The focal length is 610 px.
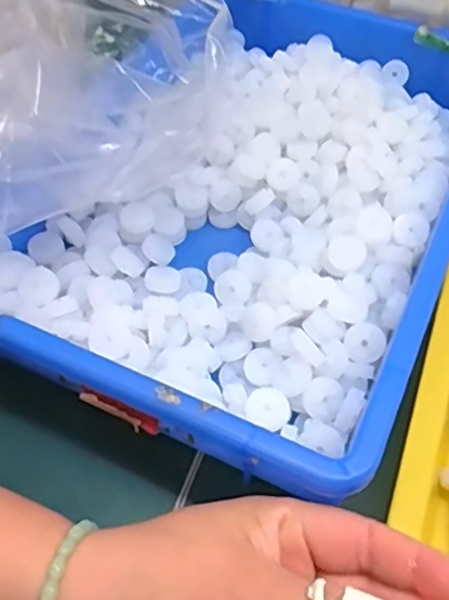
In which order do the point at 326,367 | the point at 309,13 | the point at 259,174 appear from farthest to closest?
the point at 309,13
the point at 259,174
the point at 326,367

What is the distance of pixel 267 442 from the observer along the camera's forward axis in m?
0.25

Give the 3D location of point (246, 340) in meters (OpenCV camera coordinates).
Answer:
(0.012, 0.022, 0.333)

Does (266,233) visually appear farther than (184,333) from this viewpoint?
Yes

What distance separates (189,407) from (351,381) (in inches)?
3.61

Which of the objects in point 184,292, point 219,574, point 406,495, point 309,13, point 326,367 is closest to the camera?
point 219,574

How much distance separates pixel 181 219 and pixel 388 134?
15.0 centimetres

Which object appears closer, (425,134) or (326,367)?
(326,367)

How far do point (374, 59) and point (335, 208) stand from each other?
0.577 ft

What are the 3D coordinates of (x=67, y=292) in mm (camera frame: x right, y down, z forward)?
(-85, -4, 331)

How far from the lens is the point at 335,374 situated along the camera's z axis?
0.31 meters

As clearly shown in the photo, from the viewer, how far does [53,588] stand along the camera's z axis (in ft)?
0.69

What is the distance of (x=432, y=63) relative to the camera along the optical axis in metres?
0.46

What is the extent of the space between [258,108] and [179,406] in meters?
0.25

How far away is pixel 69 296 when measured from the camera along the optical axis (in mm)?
330

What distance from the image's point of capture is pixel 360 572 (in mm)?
225

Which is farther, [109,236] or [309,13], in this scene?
[309,13]

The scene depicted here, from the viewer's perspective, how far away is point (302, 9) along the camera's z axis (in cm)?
47.7

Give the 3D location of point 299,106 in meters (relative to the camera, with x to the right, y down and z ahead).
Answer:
(0.051, -0.132, 0.414)

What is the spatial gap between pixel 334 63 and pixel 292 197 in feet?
0.40

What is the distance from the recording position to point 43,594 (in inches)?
8.23

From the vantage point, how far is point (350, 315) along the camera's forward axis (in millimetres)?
321
